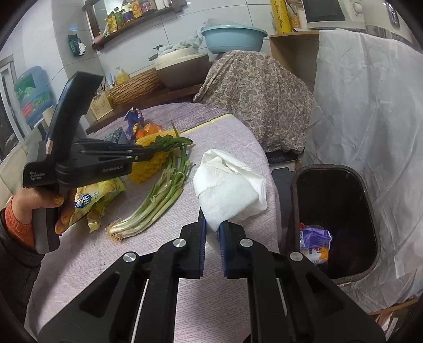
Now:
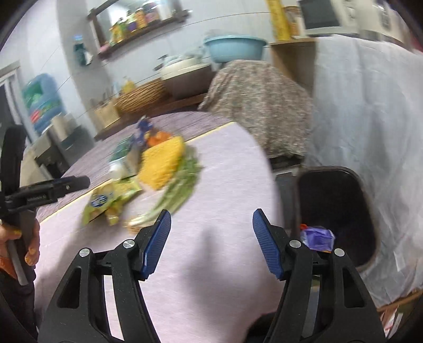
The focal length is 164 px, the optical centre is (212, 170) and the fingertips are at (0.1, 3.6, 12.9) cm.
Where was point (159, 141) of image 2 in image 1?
[147, 134]
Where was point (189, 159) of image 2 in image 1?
[179, 155]
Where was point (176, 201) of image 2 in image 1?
[163, 205]
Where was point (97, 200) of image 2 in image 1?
[81, 199]
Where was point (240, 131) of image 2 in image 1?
[236, 125]
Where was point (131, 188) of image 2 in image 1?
[116, 188]
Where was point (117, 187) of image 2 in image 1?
[102, 185]
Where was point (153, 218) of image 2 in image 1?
[136, 225]
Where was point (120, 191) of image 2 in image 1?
[104, 191]
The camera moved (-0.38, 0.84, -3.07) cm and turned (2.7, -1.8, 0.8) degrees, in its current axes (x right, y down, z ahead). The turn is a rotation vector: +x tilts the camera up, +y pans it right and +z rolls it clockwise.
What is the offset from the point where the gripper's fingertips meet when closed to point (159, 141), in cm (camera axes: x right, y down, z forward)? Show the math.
Match in image 1: (147, 134)
Lens distortion: small
Without the rotation = (147, 134) rotated by (-2.7, 1.8, -0.8) degrees = (153, 143)
Shift in x = 153 - 159 = -6 px, too small to triangulate
Depth by eye ≈ 34.1 cm
Right of the camera ≈ -11.6 cm
Down from the camera ≈ -6.4 cm
From the fingertips = (right, down, depth) - fingertips = (-11.6, -6.4, 34.1) - (0.1, 3.6, 12.9) = (-11.7, -10.0, 21.2) cm
Between the fingers? no
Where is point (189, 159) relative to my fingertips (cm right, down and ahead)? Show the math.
Match in image 1: (179, 155)
Lens distortion: small
Without the rotation = (179, 155) rotated by (-2.7, 1.8, -0.8) degrees = (184, 163)
Shift in x = 184 - 189 = -5 px, too small to triangulate
Depth by eye ≈ 27.2 cm
Right of the camera ≈ -3.7 cm
Down from the camera ≈ -2.0 cm
From the fingertips = (right, down, depth) - fingertips = (-3.7, -2.0, 27.2) - (0.1, 3.6, 12.9) = (-3.8, -5.6, 14.3) cm
Between the fingers? no
